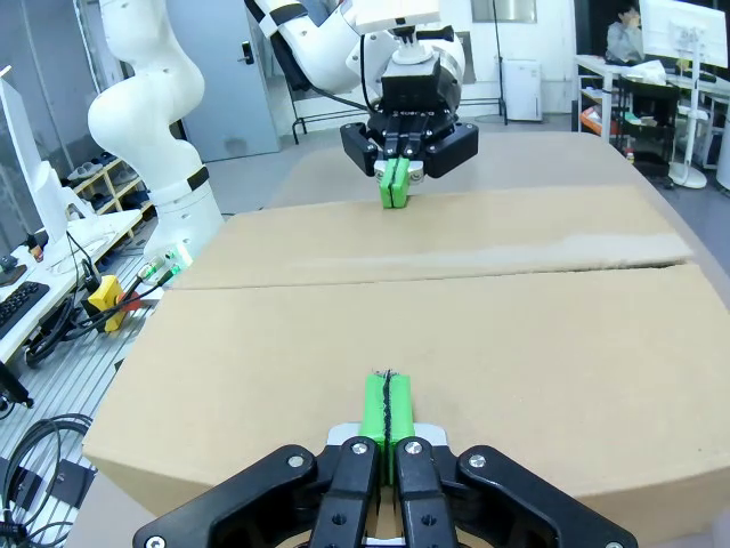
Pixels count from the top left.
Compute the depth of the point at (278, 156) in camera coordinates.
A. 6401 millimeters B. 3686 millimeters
B. 3686 millimeters
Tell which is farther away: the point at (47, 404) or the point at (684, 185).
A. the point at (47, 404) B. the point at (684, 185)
B. the point at (684, 185)
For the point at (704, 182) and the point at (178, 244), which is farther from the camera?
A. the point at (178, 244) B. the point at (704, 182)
B. the point at (704, 182)
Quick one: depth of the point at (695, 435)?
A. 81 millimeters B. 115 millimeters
B. 115 millimeters
